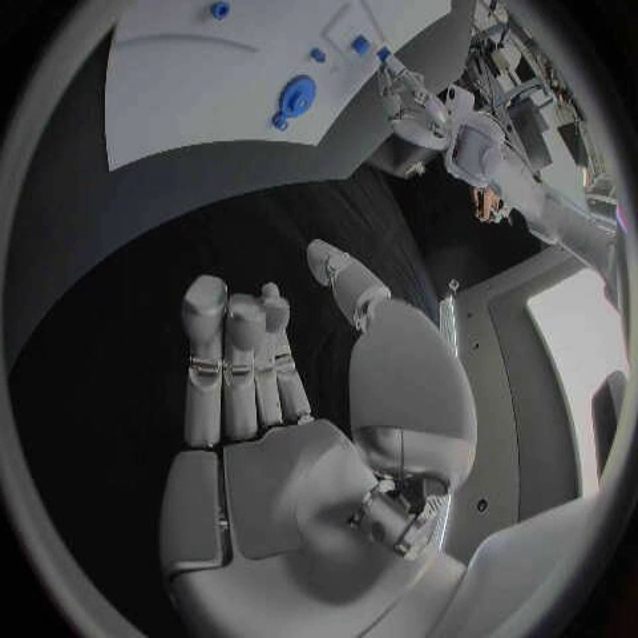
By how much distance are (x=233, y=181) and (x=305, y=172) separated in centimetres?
24.8

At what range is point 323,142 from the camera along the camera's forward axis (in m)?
0.362

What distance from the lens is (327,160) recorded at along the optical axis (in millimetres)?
463

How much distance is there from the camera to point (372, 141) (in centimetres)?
52.6

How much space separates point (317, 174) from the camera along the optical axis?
51.4 cm

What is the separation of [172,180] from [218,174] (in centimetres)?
8.4

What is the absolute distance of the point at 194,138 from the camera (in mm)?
144

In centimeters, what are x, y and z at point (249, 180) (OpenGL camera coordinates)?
(-13.1, 22.2, -30.7)

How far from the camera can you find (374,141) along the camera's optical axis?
527 millimetres

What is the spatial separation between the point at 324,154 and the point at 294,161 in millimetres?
123

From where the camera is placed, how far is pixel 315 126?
0.285 meters

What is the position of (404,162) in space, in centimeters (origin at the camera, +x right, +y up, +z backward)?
(78.8, 107.7, -121.7)

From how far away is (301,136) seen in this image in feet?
0.934

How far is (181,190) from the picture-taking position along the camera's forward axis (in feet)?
0.644

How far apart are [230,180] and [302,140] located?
161 mm

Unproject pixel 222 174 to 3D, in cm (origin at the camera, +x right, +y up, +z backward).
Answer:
(-15.3, 19.1, -24.0)

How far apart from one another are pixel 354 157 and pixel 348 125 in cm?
25.5

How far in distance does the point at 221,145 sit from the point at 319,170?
0.392 m
